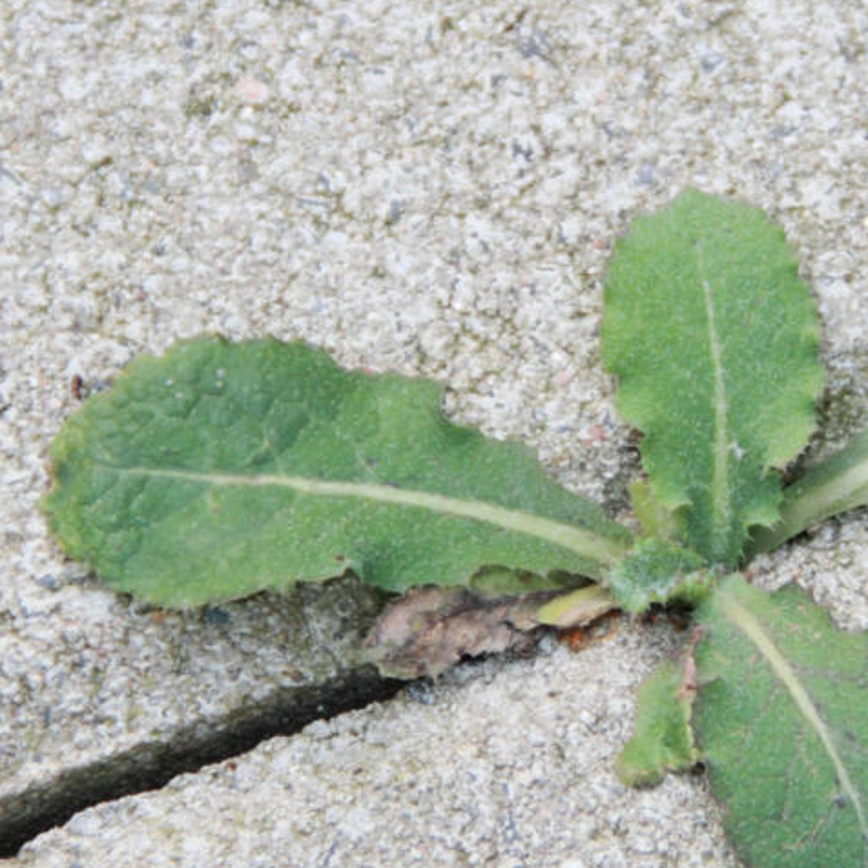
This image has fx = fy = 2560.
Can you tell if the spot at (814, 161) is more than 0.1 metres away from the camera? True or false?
True.
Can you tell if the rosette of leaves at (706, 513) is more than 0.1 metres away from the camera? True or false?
True.
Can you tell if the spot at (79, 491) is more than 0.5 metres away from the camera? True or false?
False.
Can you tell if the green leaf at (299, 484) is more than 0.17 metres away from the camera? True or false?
True.
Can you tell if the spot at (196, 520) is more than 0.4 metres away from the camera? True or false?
False.
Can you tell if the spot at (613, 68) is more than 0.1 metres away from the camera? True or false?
True.
